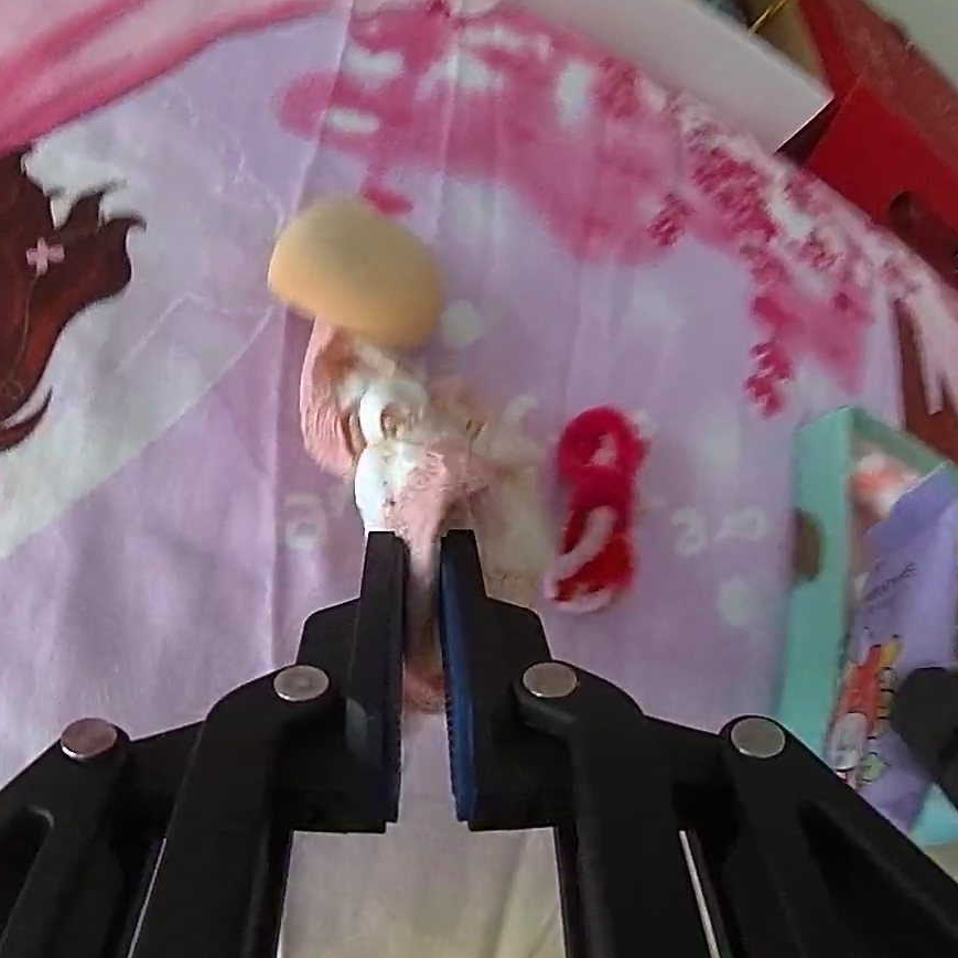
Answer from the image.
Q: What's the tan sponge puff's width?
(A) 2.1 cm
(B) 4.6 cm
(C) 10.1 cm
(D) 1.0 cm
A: B
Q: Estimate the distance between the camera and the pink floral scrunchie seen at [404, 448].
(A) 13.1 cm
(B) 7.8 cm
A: A
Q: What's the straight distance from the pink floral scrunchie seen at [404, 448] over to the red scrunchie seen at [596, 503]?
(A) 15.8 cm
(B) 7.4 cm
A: B
